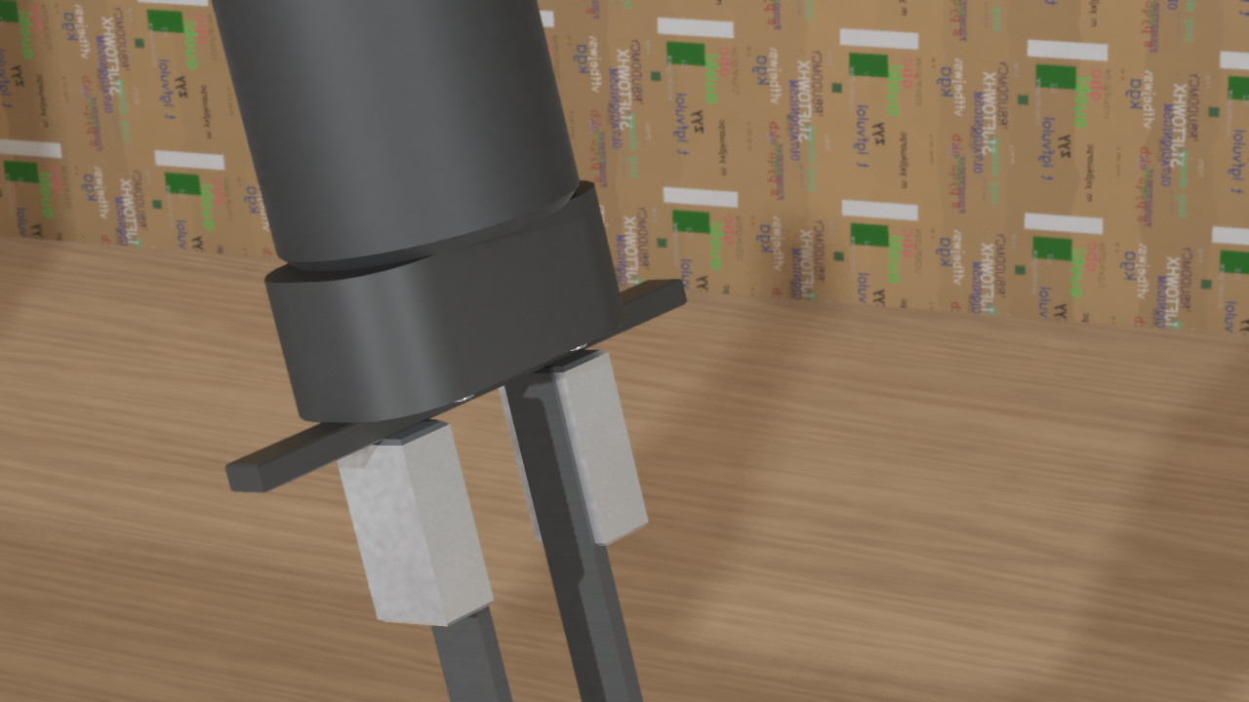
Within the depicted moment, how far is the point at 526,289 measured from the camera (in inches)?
27.87

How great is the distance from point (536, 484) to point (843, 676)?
183.8 cm

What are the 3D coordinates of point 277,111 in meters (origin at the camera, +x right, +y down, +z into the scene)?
(-0.070, -0.048, 0.690)

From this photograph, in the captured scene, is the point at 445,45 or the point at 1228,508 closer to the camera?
the point at 445,45

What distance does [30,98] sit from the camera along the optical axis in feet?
10.64

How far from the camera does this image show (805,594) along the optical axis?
267.0 cm

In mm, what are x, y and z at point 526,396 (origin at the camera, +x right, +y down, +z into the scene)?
(-21, 10, 740)

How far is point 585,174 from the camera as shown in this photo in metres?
3.13

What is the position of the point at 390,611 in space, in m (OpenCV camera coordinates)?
(-0.049, 0.055, 0.719)

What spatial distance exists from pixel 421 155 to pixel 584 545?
106mm

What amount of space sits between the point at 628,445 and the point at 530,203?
0.242ft

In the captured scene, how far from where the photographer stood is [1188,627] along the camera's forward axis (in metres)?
2.60

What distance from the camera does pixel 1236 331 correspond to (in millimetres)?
3036

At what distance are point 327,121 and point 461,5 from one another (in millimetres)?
35

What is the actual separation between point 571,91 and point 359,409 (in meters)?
2.41

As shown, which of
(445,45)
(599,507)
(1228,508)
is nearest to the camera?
(445,45)

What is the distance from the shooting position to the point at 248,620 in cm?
266.6

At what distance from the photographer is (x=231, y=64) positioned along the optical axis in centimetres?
70.0

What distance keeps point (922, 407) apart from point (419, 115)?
2277mm

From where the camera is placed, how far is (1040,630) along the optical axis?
261.0 cm

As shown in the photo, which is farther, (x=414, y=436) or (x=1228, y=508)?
(x=1228, y=508)

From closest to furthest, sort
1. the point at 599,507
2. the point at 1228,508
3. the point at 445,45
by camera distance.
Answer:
the point at 445,45
the point at 599,507
the point at 1228,508
